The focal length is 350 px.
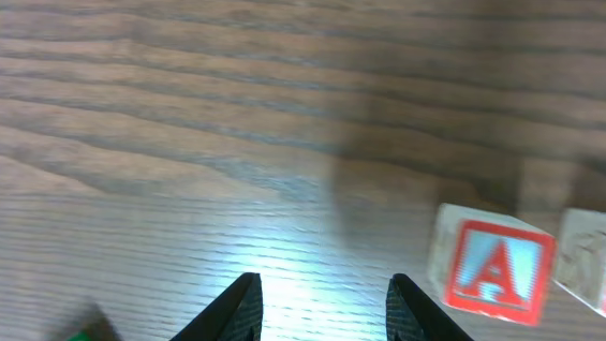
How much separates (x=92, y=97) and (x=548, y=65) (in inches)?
7.74

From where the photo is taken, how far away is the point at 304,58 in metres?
0.146

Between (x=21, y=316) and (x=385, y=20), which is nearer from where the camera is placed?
(x=385, y=20)

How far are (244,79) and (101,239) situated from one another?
4.00 inches

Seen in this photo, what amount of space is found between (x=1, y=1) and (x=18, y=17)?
12 millimetres

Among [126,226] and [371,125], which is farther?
[126,226]

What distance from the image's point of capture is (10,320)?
0.181 m

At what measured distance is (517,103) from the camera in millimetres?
131

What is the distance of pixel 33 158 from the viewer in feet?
0.571

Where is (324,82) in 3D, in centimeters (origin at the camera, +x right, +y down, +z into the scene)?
(0.9, -3.7, 14.5)

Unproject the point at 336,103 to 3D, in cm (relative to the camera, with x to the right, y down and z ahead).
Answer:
(1.4, -2.8, 14.5)

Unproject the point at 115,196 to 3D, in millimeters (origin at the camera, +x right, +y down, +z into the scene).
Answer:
(-87, 12, 166)

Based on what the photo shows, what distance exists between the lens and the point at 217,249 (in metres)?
0.157

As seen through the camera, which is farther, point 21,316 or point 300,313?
point 21,316

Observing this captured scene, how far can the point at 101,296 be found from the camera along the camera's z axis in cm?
17.1

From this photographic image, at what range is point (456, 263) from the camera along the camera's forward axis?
0.108 m

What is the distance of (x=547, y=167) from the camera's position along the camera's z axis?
5.11 inches

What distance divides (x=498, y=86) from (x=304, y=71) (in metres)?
0.078

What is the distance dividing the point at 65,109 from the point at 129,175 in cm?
4.5

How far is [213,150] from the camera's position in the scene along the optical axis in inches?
6.12

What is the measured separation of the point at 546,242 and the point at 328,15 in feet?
0.379
